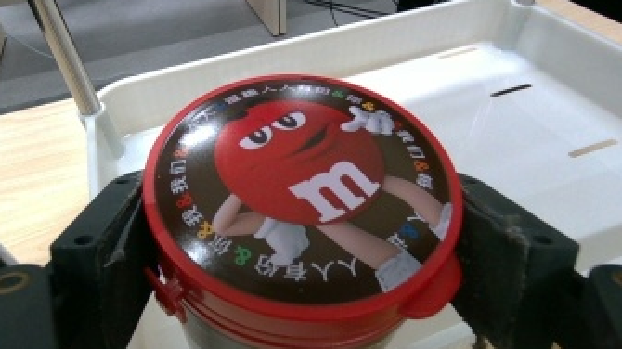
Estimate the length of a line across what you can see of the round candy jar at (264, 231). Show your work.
Physical span ≈ 5.6 cm
Opposite edges: (153, 231), (457, 231)
Span in pixels = 457 − 153 = 304 px
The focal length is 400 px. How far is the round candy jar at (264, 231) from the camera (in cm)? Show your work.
Depth = focal length × physical span ÷ span in pixels = 400 × 5.6 ÷ 304 = 7.4 cm
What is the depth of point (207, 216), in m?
0.076
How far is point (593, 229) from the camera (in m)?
0.199
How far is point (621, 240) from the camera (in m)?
0.194
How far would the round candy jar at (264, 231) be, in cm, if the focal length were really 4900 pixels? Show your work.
Depth = focal length × physical span ÷ span in pixels = 4900 × 5.6 ÷ 304 = 90.3 cm
